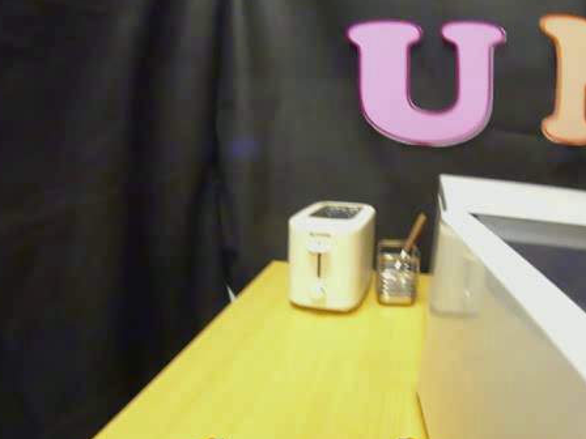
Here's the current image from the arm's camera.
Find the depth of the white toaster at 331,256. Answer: ~61.4 centimetres
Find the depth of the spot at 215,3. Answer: ~77.3 centimetres
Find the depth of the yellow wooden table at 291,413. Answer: ~39.2 centimetres
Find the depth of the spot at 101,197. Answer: ~61.5 centimetres
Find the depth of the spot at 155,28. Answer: ~66.8 centimetres
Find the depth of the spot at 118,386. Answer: ~64.9 centimetres
